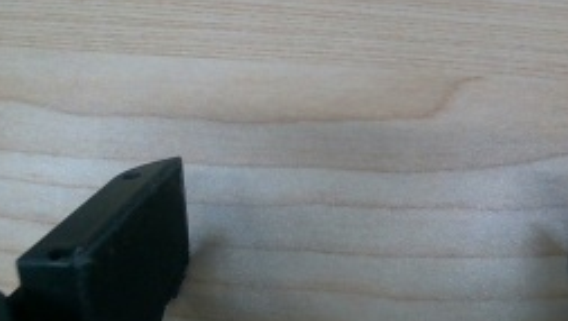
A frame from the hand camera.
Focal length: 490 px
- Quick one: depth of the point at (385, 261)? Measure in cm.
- Approx. 9.9cm.
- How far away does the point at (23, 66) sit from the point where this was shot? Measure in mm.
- Approx. 133mm.
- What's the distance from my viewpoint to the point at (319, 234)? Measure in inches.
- Approx. 4.1in.
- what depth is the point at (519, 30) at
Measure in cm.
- Approx. 12.5cm.
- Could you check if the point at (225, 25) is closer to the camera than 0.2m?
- Yes.
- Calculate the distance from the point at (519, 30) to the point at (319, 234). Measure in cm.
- Approx. 7.8cm.
